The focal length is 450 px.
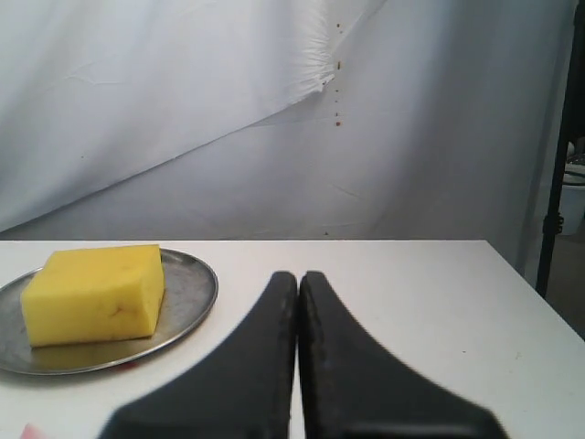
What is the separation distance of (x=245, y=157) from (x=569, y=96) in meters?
0.629

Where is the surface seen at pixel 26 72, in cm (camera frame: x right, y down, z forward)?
(-48.5, -23.6, 83.2)

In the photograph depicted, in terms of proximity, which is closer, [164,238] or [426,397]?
[426,397]

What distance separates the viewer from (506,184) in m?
0.960

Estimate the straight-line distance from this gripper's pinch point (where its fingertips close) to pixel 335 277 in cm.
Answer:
50.3

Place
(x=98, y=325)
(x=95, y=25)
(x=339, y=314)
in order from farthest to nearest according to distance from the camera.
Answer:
(x=95, y=25) → (x=98, y=325) → (x=339, y=314)

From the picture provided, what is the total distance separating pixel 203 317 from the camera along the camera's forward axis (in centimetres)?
50.9

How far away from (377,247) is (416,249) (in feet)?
0.197

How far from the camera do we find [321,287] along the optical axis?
0.106m

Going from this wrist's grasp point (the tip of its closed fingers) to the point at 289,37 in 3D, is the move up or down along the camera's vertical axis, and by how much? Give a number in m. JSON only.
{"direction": "up", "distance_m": 0.336}

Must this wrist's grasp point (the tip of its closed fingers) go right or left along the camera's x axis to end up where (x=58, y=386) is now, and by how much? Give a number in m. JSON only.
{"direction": "left", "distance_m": 0.217}

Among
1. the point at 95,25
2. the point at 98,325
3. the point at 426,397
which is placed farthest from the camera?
the point at 95,25

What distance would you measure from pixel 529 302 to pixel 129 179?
2.418ft

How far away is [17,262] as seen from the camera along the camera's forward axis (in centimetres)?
64.6

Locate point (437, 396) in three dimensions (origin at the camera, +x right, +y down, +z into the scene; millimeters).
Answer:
(20, 26, 62)

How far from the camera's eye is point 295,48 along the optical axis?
83.6 centimetres

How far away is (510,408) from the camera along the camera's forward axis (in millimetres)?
403

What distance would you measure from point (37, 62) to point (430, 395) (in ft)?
3.109

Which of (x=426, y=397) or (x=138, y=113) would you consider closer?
(x=426, y=397)

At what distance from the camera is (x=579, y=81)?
2.765 ft

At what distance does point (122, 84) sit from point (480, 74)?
687mm

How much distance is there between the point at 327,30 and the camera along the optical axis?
2.741ft

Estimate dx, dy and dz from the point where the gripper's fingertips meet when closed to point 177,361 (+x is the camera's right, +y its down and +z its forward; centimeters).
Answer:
(-11.5, 12.7, 33.4)

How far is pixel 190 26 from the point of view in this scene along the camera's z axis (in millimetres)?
824

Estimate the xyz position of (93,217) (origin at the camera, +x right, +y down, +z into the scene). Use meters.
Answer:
(-0.410, 0.032, 0.940)

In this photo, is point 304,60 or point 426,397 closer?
point 426,397

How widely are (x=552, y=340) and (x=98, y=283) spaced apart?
49.0 cm
